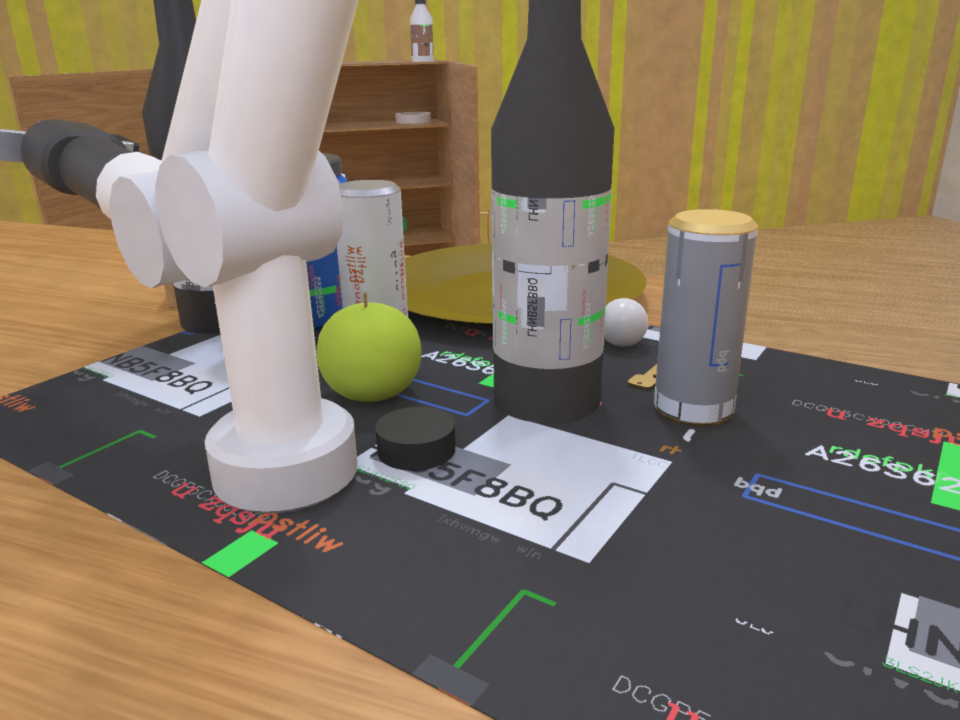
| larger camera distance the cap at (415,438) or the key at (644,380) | key |
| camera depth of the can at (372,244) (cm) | 58.4 |
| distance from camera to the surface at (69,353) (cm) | 64.1 |
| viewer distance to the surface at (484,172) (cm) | 333.3 |
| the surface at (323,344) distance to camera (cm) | 51.7 |
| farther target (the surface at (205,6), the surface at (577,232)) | surface at (577,232) |
